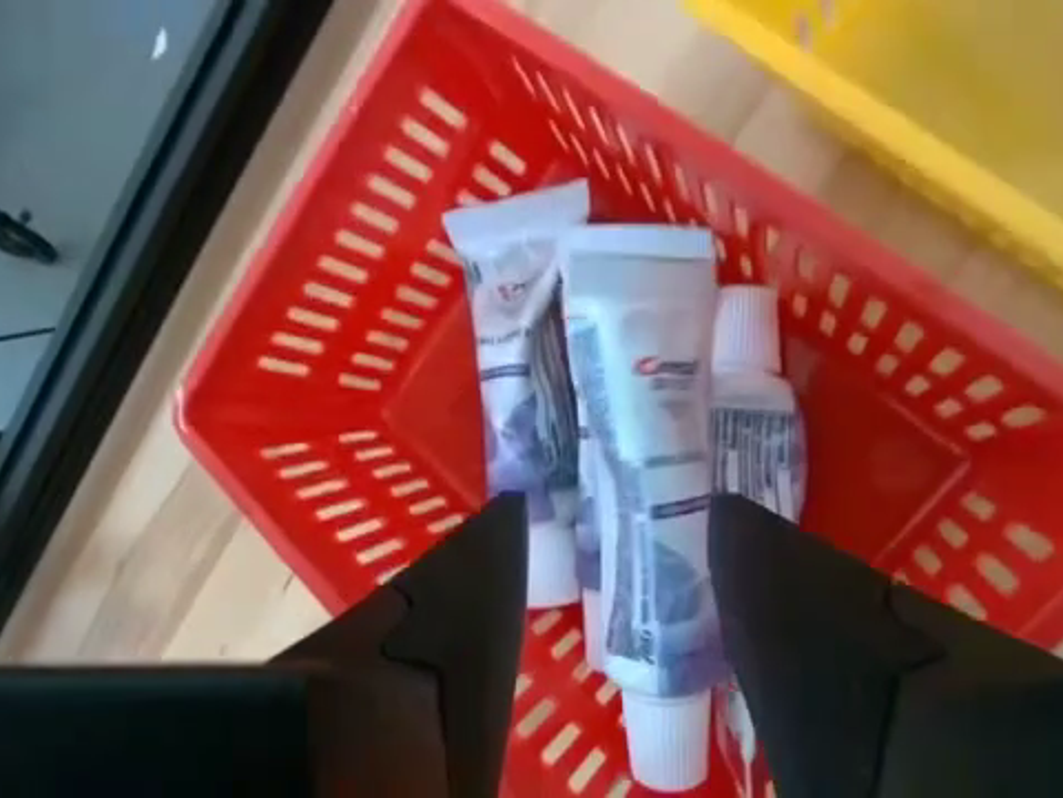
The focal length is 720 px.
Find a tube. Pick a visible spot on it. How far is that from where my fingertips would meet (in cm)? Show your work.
Where the fingertips would meet: at (624, 532), depth ≈ 11.0 cm
Tube: at (503, 231), depth ≈ 17.2 cm
Forward = object depth − fingertip depth = 17.2 − 11.0 = 6.2 cm
Right of the fingertips ≈ -2.3 cm
Down from the fingertips ≈ -6.1 cm
Distance = √(forward² + right² + down²) = √(6.2² + (-2.3)² + (-6.1)²) = 9.0 cm
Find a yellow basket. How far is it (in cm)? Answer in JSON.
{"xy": [973, 129], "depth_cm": 14.7}
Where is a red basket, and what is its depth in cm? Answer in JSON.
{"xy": [1006, 490], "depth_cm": 12.9}
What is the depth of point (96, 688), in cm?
3.5
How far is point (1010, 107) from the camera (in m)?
0.145
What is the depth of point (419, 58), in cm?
14.3
